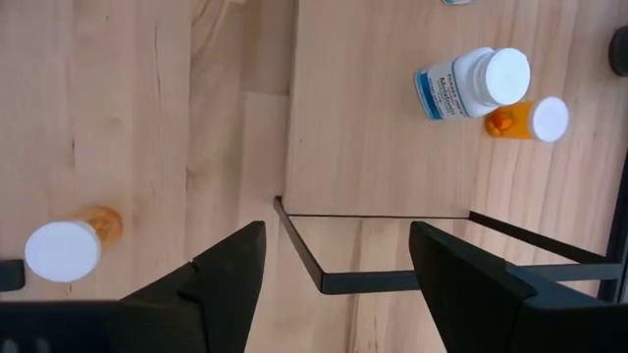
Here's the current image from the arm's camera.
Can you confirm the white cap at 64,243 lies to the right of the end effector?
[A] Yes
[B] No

B

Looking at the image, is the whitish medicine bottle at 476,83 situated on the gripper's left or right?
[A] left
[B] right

B

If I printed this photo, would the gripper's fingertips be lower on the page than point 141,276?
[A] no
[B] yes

A

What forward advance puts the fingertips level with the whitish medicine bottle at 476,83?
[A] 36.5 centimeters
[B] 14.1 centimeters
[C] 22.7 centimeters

B

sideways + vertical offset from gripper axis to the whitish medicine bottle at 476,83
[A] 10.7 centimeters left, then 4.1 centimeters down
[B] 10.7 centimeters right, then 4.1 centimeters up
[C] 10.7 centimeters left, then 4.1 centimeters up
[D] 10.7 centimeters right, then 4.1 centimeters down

B

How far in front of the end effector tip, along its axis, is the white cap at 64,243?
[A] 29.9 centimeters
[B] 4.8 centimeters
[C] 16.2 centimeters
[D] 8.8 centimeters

D

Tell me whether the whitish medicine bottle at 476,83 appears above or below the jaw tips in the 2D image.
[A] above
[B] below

A

